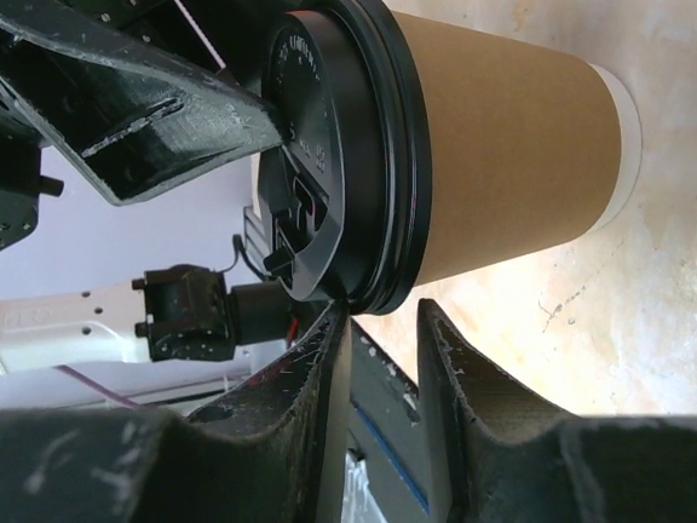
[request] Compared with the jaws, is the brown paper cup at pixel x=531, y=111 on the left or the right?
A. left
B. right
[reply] B
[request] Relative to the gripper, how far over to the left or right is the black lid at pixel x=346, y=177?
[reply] 0.8 cm to the left
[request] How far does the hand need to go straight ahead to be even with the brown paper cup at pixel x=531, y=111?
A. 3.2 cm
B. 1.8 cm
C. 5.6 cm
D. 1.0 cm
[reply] A
